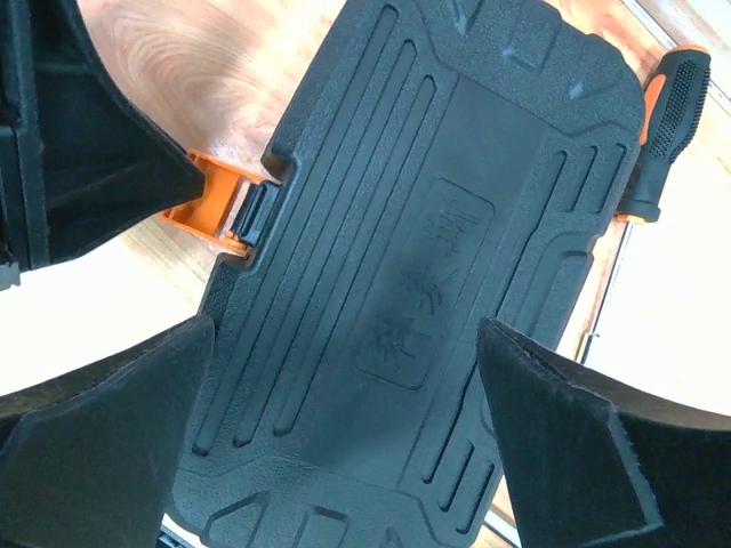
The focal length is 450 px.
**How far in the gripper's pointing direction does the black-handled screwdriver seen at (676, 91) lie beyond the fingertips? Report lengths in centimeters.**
14.1

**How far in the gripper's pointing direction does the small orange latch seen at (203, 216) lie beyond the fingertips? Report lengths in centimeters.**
7.0

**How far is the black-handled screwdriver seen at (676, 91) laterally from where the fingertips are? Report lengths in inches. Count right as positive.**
6.8

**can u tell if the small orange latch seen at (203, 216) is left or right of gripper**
left

